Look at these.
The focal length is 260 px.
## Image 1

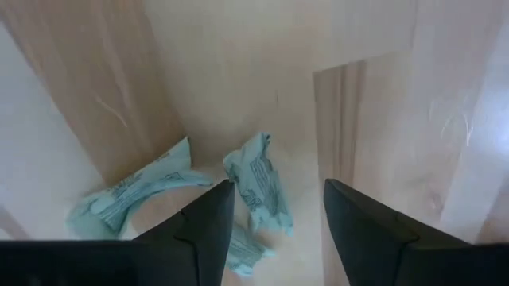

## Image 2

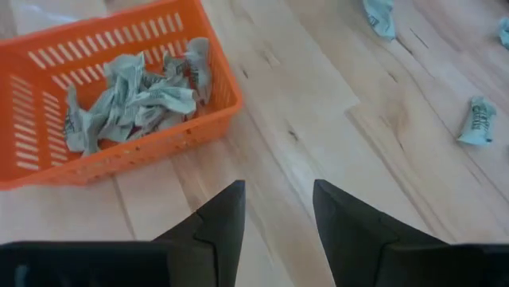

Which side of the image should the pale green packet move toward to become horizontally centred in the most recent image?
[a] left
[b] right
a
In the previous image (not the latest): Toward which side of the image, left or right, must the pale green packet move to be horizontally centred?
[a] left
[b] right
b
